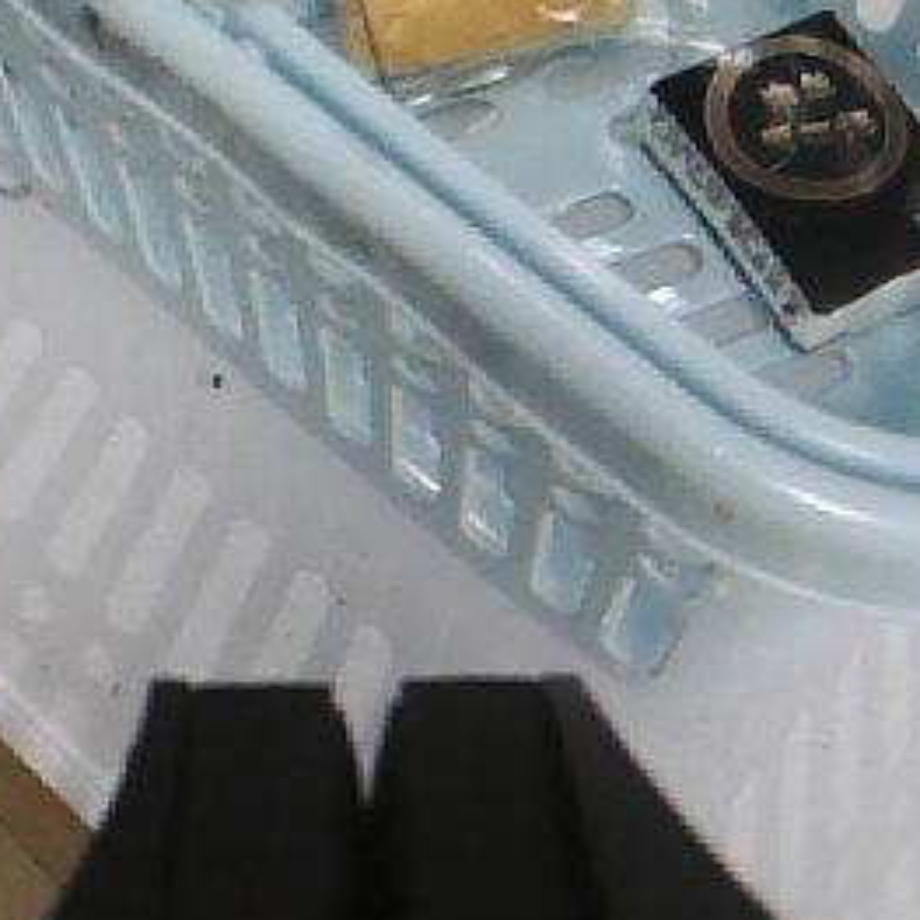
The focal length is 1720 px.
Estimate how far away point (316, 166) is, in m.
0.226
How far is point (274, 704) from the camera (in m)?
0.110
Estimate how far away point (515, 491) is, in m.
0.319
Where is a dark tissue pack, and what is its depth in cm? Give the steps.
Location: (785, 138)
Edges: (728, 56), (912, 303)
Apparent size = sqrt((912 - 728)^2 + (303 - 56)^2) = 308 px
Physical size ≈ 7.4 cm
Depth = focal length * physical size / apparent size = 1720 * 7.4 / 308 = 41.3 cm
